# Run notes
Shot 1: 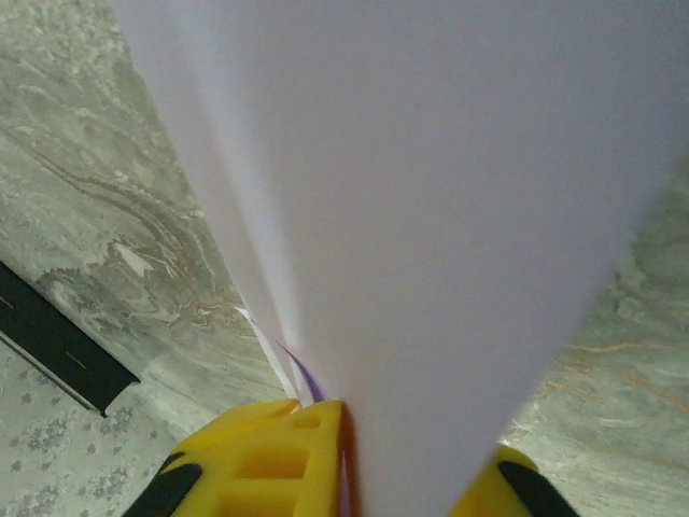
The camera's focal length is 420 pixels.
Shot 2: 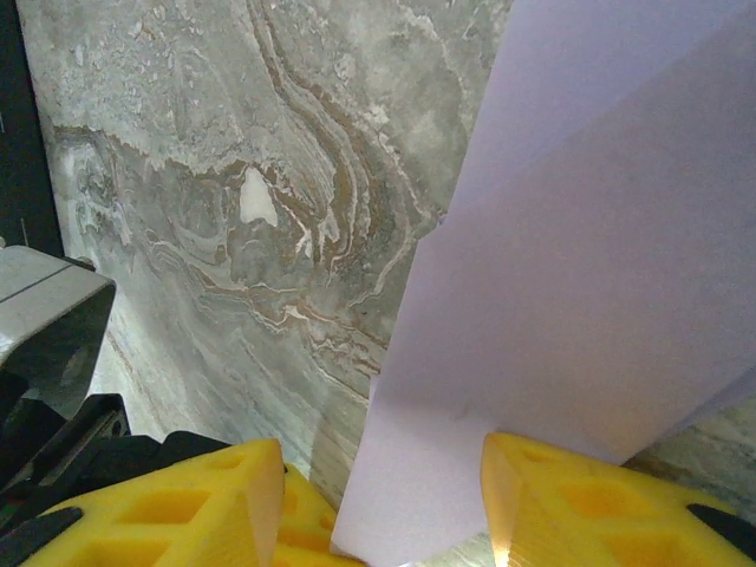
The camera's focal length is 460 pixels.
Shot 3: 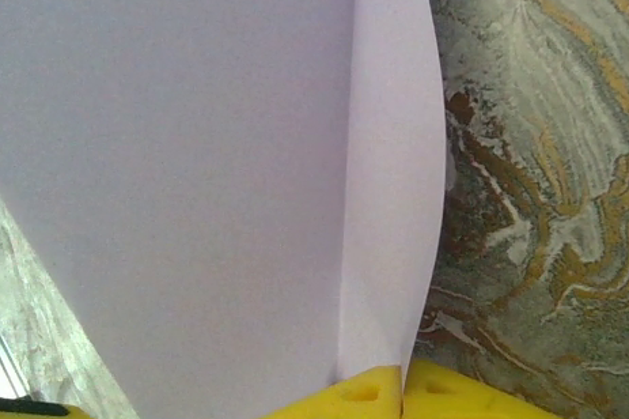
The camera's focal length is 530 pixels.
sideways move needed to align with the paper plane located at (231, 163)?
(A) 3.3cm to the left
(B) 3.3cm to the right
(A) 3.3cm to the left

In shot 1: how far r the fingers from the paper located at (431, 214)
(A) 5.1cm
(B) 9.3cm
(A) 5.1cm

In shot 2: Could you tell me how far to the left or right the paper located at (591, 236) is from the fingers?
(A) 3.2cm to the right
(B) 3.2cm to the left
(A) 3.2cm to the right

